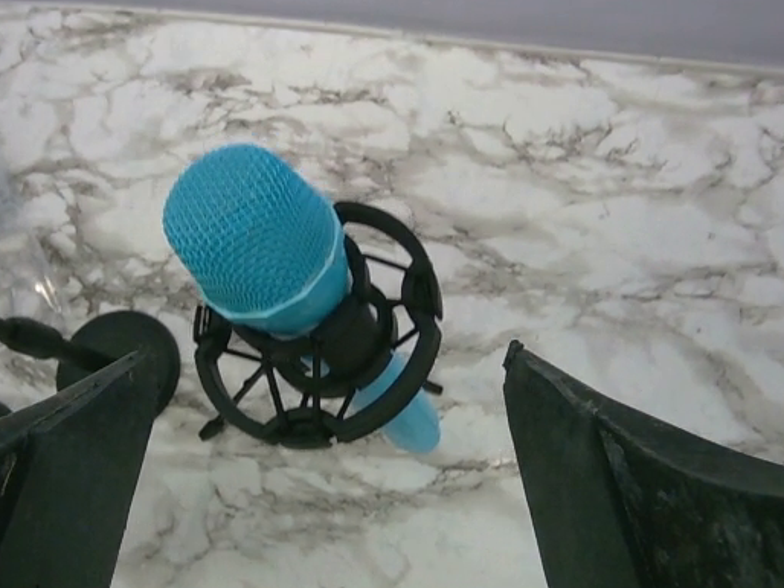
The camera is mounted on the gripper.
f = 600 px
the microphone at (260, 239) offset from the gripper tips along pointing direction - 1.3in
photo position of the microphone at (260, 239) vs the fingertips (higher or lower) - Higher
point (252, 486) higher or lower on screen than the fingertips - Lower
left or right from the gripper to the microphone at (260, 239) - Left
